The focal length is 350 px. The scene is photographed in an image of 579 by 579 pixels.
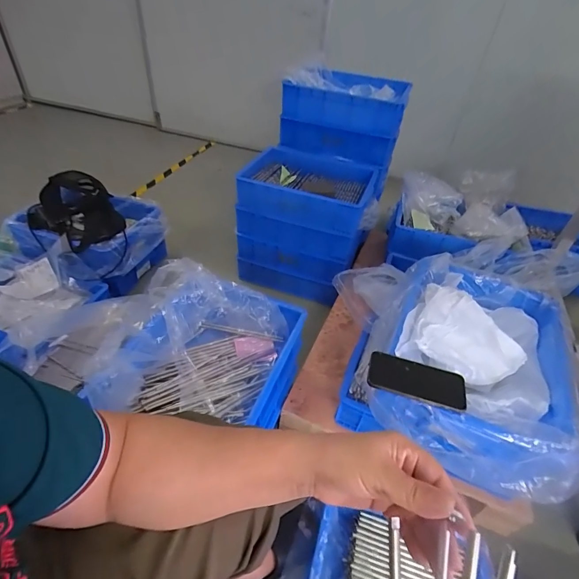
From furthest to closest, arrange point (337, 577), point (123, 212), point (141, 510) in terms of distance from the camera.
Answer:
point (123, 212)
point (337, 577)
point (141, 510)

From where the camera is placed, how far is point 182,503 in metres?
0.315

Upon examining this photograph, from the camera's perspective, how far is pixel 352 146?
1184 mm

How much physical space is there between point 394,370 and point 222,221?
1435 millimetres

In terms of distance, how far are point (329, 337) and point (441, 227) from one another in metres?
0.527

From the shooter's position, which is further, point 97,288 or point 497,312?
point 97,288

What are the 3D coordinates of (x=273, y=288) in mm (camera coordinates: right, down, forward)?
(-60, -3, 1329)

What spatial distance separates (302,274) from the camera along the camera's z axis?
1234 mm

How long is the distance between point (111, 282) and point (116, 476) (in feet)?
3.090

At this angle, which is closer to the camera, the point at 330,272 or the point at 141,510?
the point at 141,510

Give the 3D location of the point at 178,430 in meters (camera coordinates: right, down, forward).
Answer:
(-0.114, 0.145, 0.360)

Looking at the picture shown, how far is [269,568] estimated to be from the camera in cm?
62.4

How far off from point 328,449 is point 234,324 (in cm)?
53.9

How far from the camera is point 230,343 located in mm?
813

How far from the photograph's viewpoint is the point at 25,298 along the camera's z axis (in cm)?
111.8

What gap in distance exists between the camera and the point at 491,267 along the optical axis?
3.370ft

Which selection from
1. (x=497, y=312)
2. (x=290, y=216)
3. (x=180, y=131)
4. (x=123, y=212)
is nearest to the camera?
(x=497, y=312)

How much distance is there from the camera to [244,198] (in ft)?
3.656

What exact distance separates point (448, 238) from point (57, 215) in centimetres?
132.6

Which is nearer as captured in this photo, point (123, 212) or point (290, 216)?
point (290, 216)

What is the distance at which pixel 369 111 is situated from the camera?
3.498 ft

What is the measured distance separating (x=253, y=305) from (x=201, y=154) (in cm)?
153.1

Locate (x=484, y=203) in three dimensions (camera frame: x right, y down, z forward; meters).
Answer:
(0.644, -0.285, 1.159)
